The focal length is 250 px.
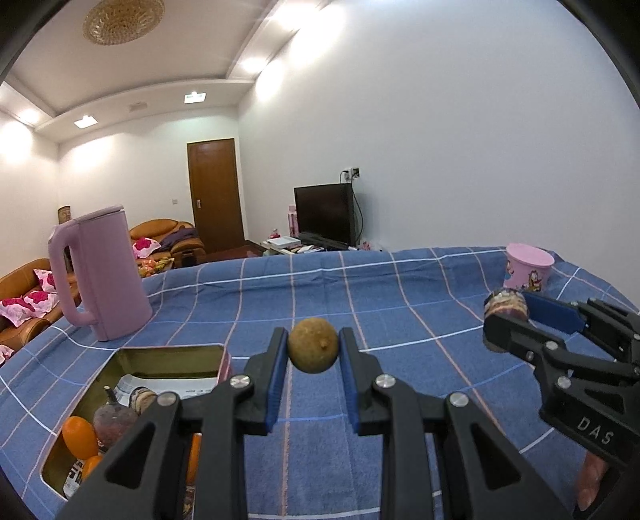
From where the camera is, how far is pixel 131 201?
312.5 centimetres

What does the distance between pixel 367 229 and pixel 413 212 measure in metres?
0.430

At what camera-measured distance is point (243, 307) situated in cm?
38.6

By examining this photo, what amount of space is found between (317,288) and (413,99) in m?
1.310

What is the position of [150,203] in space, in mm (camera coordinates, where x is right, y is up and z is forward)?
(-2742, 1183, 3341)

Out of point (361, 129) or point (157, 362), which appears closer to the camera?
point (157, 362)

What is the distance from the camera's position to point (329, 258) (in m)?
0.428

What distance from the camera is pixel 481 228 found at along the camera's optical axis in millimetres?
954

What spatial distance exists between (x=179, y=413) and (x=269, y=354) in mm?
44

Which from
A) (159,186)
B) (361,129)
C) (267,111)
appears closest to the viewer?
(361,129)

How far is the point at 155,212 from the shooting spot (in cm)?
342.4

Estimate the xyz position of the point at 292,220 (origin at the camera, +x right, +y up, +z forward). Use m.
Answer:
(-0.211, 0.533, 2.423)

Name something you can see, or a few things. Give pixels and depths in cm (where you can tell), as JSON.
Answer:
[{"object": "round brownish fruit", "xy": [313, 345], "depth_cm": 10.4}, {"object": "stalk", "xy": [111, 395]}]

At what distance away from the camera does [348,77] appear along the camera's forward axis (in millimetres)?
1365

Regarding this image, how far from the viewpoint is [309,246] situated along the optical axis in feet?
6.824

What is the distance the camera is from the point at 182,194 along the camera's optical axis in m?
3.629

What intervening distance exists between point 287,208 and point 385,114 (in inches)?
67.80

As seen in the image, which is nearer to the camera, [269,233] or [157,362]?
[157,362]
